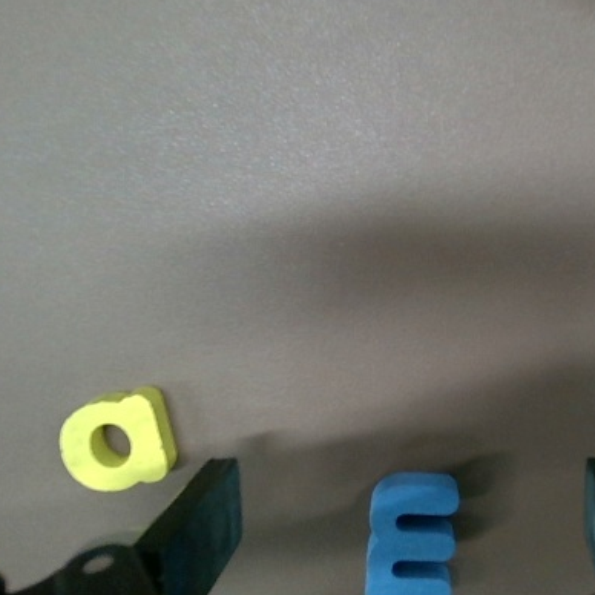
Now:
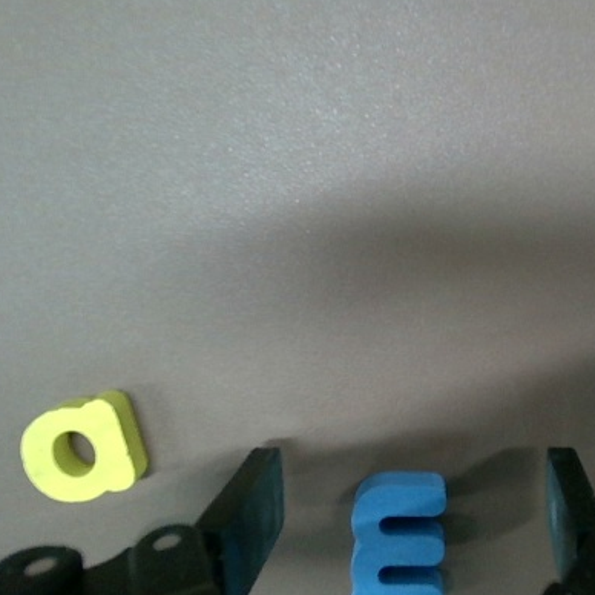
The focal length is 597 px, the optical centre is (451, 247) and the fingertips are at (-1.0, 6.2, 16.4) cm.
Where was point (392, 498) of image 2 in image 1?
[408, 497]
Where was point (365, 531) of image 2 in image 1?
[382, 526]
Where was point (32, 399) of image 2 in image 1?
[70, 392]
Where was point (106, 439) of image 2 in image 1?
[142, 432]
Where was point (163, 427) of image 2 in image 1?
[194, 422]
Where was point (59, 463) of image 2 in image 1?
[95, 454]
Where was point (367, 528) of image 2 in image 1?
[384, 523]
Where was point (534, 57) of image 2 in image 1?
[560, 93]
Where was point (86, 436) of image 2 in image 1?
[123, 429]
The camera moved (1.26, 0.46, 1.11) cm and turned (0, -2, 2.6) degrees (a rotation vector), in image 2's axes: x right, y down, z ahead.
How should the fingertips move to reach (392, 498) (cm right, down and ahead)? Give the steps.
Same point in image 1: (408, 497)
Lens distortion: small
With the camera's turn undone = (408, 497) rotated by (0, 2, -2.6) degrees = (440, 498)
Shift in x = 440 - 392 = 48 px
Pixels from centre = 440 - 451 = -11 px
Depth = (focal length * move right - pixels from centre * move ahead) / shift = (597 * 1.26 - (-11) * 1.11) / 48 = (752.22 - (-12.21)) / 48 = 764.43 / 48 = 15.9 cm
Right of the camera = (x - centre x) * depth / focal length = (392 - 451) * 15.9 / 597 = -1.6 cm
Down from the camera = (y - centre y) * depth / focal length = (498 - 247) * 15.9 / 597 = 6.7 cm
Offset = (right, down, depth) - fingertips = (-1.6, 6.7, 15.9) - (-1.0, 6.2, 16.4) = (-0.6, 0.5, -0.5) cm
Between the fingers? yes
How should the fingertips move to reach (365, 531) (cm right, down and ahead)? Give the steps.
Same point in image 1: (382, 526)
Lens distortion: small
With the camera's turn undone = (382, 526) rotated by (0, 2, -2.6) degrees = (416, 528)
Shift in x = 416 - 365 = 51 px
Pixels from centre = 416 - 451 = -35 px
Depth = (focal length * move right - pixels from centre * move ahead) / shift = (597 * 1.26 - (-35) * 1.11) / 51 = (752.22 - (-38.85)) / 51 = 791.07 / 51 = 15.5 cm
Right of the camera = (x - centre x) * depth / focal length = (365 - 451) * 15.5 / 597 = -2.2 cm
Down from the camera = (y - centre y) * depth / focal length = (531 - 247) * 15.5 / 597 = 7.4 cm
Offset = (right, down, depth) - fingertips = (-2.2, 7.4, 15.5) - (-1.0, 6.2, 16.4) = (-1.2, 1.2, -0.9) cm
Between the fingers? maybe
